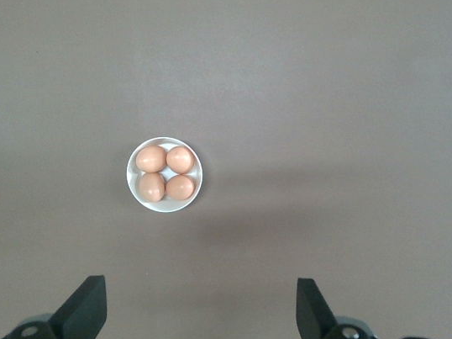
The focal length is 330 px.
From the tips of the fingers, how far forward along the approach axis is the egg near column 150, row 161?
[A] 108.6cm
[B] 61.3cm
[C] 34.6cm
[C]
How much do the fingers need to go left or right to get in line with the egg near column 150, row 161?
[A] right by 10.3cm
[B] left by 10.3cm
[B]
